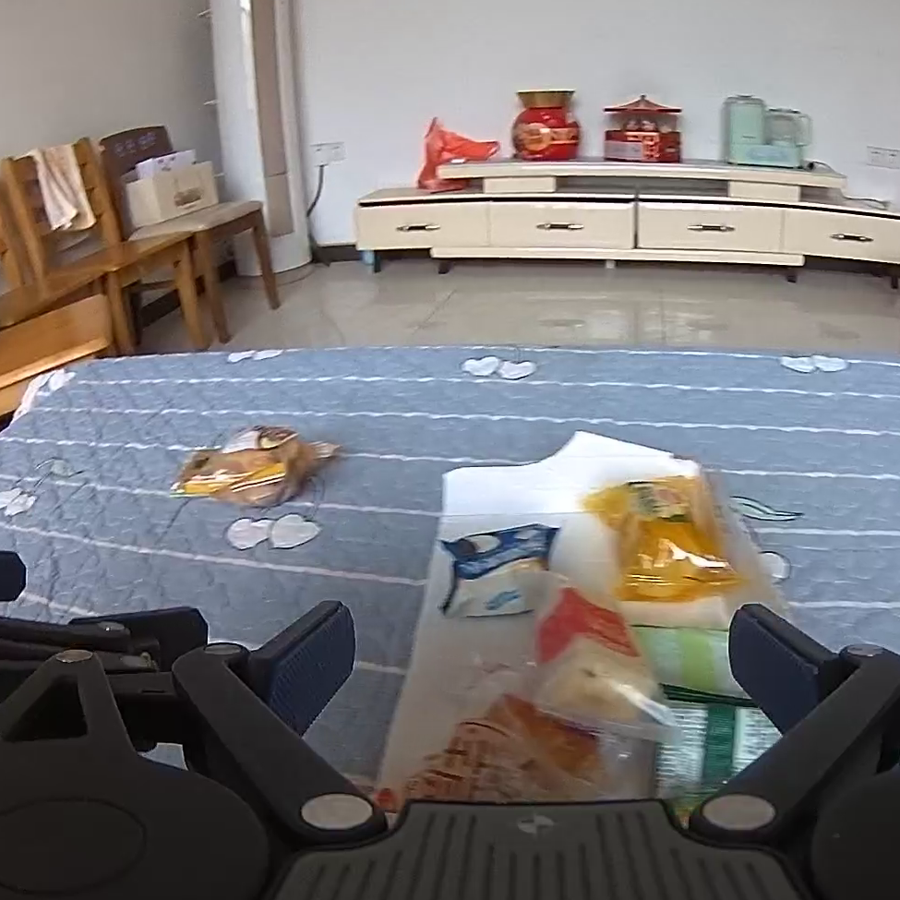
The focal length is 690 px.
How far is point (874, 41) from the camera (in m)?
2.274
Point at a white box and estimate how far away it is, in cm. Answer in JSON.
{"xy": [188, 189], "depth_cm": 214.3}
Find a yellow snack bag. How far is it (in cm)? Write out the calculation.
Pixel: (670, 544)
Edge pixels: (617, 555), (716, 521)
Apparent size = √((716 − 617)² + (555 − 521)²) = 105 px
Physical size ≈ 5.6 cm
Distance = focal length × physical size / apparent size = 690 × 5.6 / 105 = 36.8 cm
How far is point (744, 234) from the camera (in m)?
2.525
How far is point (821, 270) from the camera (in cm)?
274.0
